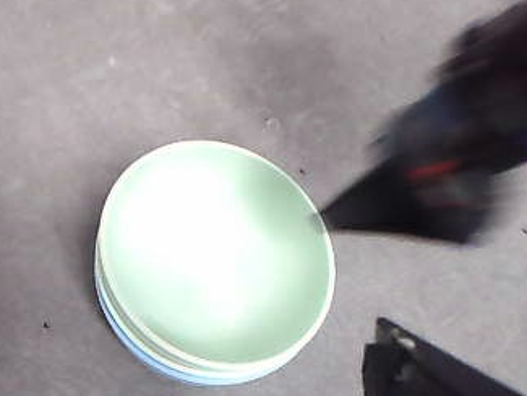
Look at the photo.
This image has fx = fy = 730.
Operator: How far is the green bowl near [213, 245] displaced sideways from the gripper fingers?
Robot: right by 3.0cm
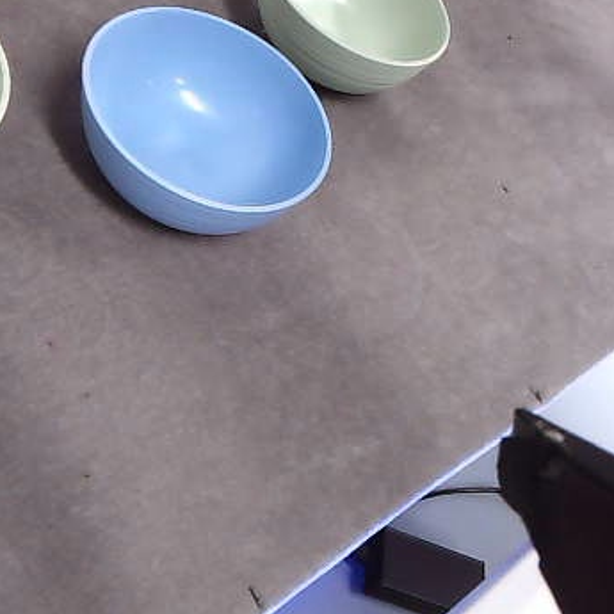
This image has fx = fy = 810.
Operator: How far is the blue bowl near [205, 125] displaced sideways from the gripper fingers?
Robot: left by 1.7cm
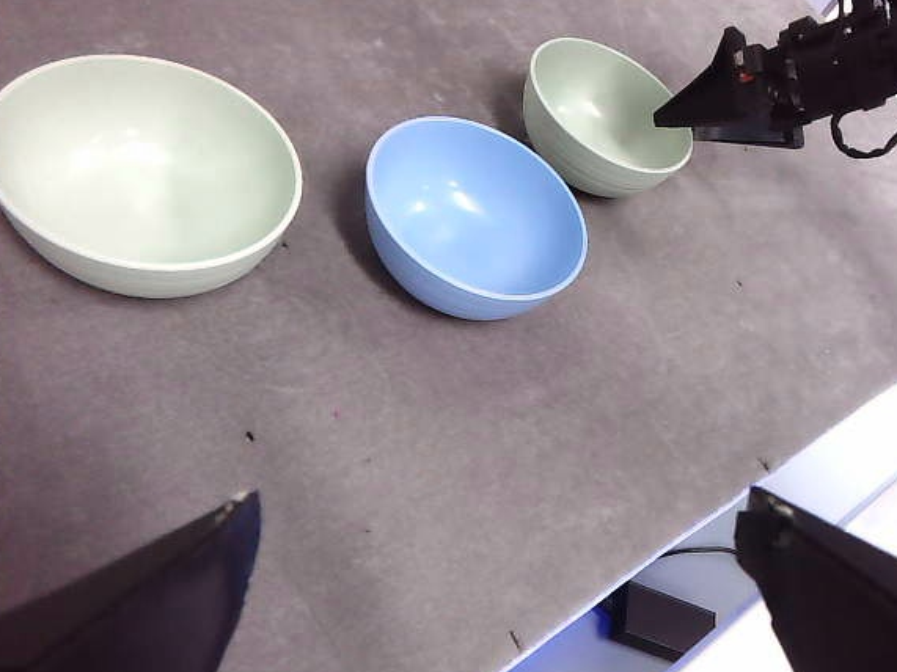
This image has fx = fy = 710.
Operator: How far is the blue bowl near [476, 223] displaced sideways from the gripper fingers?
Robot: left by 1.7cm
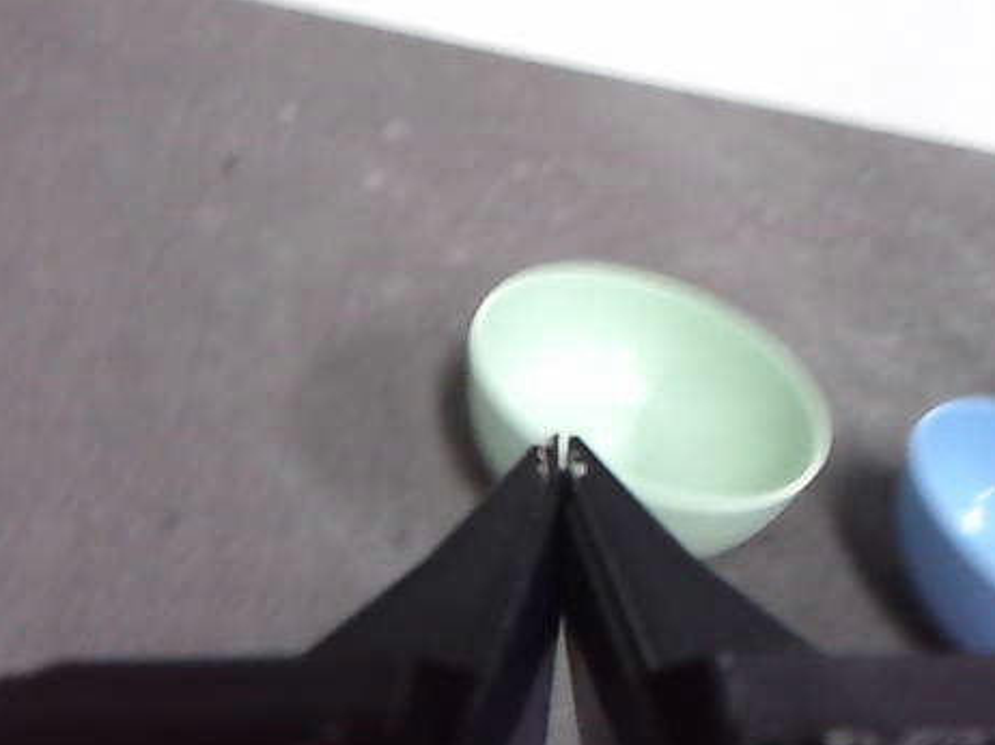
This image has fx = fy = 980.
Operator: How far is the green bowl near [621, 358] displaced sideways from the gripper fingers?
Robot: right by 2.7cm
